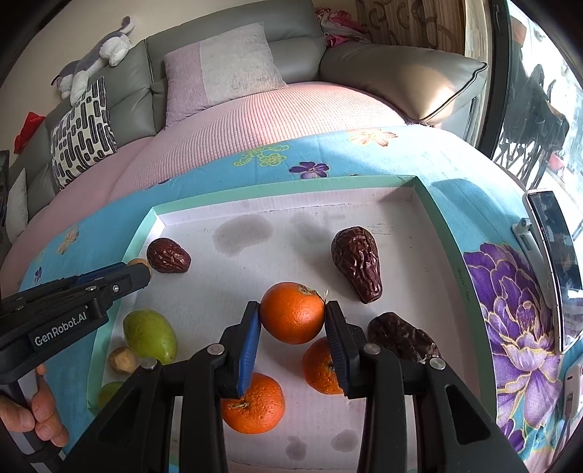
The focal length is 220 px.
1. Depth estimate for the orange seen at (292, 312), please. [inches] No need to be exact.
Approximately 4 in.
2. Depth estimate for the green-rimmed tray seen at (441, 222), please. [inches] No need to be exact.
Approximately 6 in.
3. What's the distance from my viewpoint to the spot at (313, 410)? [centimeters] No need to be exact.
Approximately 11 cm.
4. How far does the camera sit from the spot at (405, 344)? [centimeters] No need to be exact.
Approximately 10 cm.
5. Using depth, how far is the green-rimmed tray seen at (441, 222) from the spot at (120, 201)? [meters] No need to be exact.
Approximately 0.47 m.
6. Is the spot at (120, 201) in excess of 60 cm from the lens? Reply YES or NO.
NO.
